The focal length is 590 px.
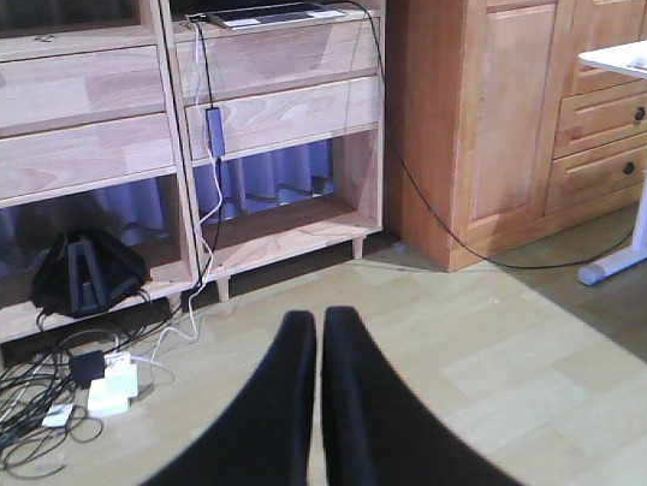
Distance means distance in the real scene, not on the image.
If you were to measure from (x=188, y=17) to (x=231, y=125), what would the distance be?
0.29 m

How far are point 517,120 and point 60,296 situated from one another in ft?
4.36

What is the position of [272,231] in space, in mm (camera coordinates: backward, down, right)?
(-1861, -36, -160)

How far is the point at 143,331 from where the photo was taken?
1641mm

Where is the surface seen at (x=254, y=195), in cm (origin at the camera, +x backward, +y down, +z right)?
(-206.5, -16.6, -24.1)

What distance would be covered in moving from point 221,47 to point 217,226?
2.206 feet

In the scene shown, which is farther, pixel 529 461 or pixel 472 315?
pixel 472 315

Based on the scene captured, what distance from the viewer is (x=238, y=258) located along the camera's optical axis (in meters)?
1.74

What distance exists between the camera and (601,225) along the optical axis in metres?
2.08

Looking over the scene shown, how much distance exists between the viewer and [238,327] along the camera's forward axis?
1.65m

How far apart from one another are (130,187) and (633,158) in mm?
1701

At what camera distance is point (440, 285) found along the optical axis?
178.9cm

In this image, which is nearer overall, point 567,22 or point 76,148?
point 76,148

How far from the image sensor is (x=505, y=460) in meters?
1.25

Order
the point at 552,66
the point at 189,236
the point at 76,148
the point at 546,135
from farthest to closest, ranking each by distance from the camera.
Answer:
the point at 546,135 → the point at 552,66 → the point at 189,236 → the point at 76,148

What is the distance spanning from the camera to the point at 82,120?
1.31 metres

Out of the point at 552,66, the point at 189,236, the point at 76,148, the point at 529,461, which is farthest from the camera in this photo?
the point at 552,66

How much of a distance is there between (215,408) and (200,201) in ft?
1.95

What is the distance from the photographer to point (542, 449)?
4.174 feet

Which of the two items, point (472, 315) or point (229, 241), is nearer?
point (472, 315)

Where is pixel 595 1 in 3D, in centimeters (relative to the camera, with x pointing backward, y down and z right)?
(-165.9, -68.5, 77.2)

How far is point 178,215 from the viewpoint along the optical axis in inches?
62.68

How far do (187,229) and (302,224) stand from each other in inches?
17.68
